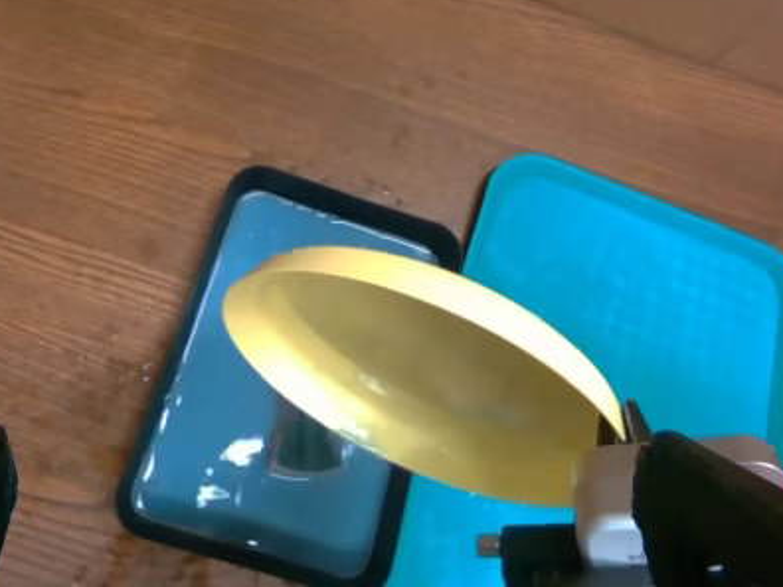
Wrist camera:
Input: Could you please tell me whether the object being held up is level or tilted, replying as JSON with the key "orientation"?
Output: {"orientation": "tilted"}
Input: How far ahead, along the approach direction, is the small dark-rimmed blue tray seen at <210, 410> from the gripper fingers in m?
Output: That'd be 0.290m.
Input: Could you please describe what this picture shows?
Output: A yellow, round-edged dish is held above two blue trays on a brown wooden surface, with part of a grey and black device at the lower right.
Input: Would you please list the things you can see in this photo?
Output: There is a yellow dish, a dark-rimmed blue tray, a bright turquoise tray, a wooden surface and part of a grey and black device.
Input: With respect to the gripper, is the small dark-rimmed blue tray seen at <210, 410> located on the left or on the right?
Output: left
